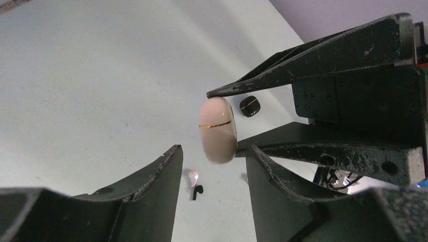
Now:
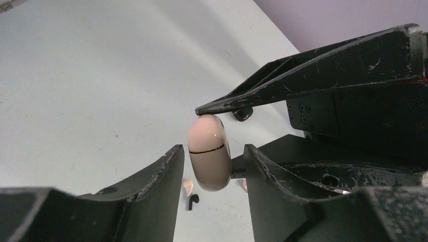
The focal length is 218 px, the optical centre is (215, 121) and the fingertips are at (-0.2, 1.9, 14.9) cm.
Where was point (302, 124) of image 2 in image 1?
[306, 111]
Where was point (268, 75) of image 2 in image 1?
[274, 63]
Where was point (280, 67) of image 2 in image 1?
[286, 56]
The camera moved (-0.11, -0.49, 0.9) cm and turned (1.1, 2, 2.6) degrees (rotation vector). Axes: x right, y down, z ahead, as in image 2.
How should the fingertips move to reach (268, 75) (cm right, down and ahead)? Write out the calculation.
Same point in image 1: (274, 63)
Lens distortion: small
Without the rotation = (274, 63) rotated by (-1.1, -2, -2.6) degrees = (263, 66)
Disparity in y = 66 - 75 = -9 px, too small to triangulate
Depth by eye ≈ 17.8 cm
Right of the camera = (x - centre x) * depth / focal length = (268 - 215) * 17.8 / 218 = 4.3 cm
Down from the camera = (y - centre y) * depth / focal length = (75 - 121) * 17.8 / 218 = -3.8 cm
From the fingertips = (right, down, depth) - fingertips = (4.3, -3.8, 17.8) - (-0.2, 1.9, 14.9) = (4.5, -5.7, 2.9) cm
Between the fingers? no
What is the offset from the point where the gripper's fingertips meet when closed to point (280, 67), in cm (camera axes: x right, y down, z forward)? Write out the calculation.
Same point in image 1: (286, 56)
Lens distortion: small
Without the rotation = (286, 56) rotated by (-1.1, -2, -2.6) degrees = (274, 58)
Disparity in y = 58 - 67 = -9 px, too small to triangulate
Depth by eye ≈ 16.1 cm
Right of the camera = (x - centre x) * depth / focal length = (280 - 215) * 16.1 / 218 = 4.8 cm
Down from the camera = (y - centre y) * depth / focal length = (67 - 121) * 16.1 / 218 = -4.0 cm
From the fingertips = (right, down, depth) - fingertips = (4.8, -4.0, 16.1) - (-0.2, 1.9, 14.9) = (5.0, -5.9, 1.2) cm
Between the fingers? no
